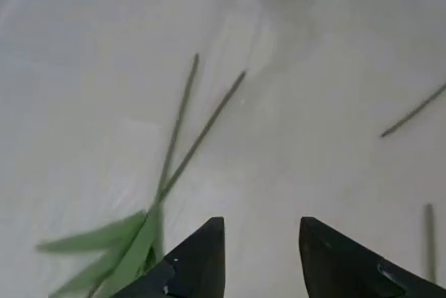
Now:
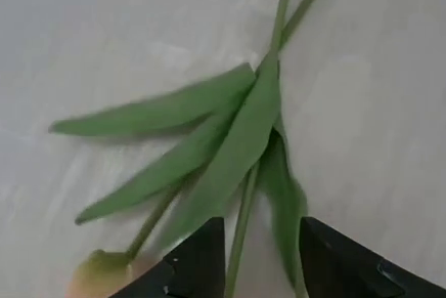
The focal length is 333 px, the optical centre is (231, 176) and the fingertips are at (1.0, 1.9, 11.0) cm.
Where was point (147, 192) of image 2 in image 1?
[88, 281]
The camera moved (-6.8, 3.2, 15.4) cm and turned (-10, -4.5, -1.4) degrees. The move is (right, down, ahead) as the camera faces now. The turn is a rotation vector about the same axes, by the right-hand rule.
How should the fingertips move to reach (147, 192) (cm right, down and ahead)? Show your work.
In image 1: (88, 281)
Lens distortion: small, but there's too little parallax to triangulate reliably
Depth by eye ≈ 14.9 cm
Right of the camera = (x - centre x) × depth / focal length = (147 - 231) × 14.9 / 333 = -3.8 cm
Down from the camera = (y - centre y) × depth / focal length = (192 - 176) × 14.9 / 333 = 0.7 cm
Offset = (right, down, depth) - fingertips = (-3.8, 0.7, 14.9) - (1.0, 1.9, 11.0) = (-4.8, -1.2, 3.9) cm
Would the fingertips close on that exact spot? no
